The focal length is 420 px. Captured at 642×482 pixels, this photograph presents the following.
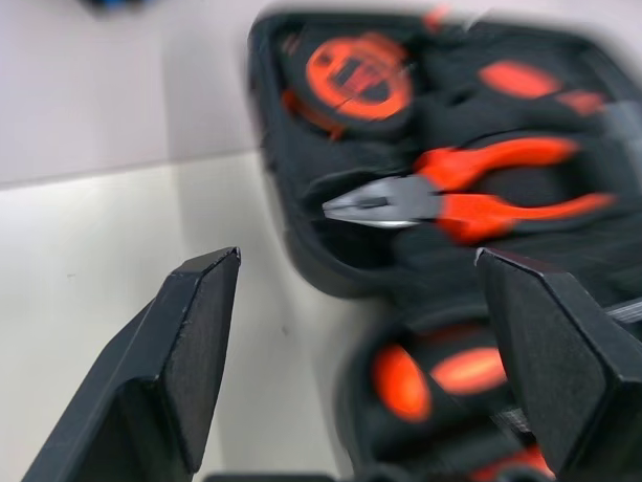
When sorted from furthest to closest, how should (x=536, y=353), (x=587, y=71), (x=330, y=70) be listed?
1. (x=587, y=71)
2. (x=330, y=70)
3. (x=536, y=353)

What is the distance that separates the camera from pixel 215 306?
0.272ft

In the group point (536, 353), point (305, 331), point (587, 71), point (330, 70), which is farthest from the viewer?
point (587, 71)

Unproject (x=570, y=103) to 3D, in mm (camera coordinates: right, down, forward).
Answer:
(129, -71, 210)

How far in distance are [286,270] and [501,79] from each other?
0.501ft

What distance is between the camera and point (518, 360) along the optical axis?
8.3cm

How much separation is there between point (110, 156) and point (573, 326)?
15.8cm

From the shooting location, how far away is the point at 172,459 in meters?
0.067

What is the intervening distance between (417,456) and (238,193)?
111 mm

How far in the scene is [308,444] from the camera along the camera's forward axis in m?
0.129

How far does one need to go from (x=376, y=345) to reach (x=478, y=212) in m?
0.070

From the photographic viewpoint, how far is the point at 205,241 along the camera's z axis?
0.497 ft

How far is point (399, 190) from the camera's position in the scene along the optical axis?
0.541ft

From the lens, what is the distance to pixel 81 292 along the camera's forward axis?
0.447ft

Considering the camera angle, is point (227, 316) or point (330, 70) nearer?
point (227, 316)

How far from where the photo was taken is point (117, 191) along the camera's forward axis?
0.501 ft

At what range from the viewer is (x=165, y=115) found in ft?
0.552

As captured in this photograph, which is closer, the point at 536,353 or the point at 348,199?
the point at 536,353

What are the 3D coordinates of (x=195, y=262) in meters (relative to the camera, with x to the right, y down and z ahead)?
(-0.027, 0.005, 0.089)

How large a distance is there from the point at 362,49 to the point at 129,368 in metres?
0.183

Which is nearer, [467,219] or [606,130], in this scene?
[467,219]

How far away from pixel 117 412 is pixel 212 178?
11.5cm

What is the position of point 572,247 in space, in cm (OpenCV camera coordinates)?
(10.5, 0.3, 17.0)
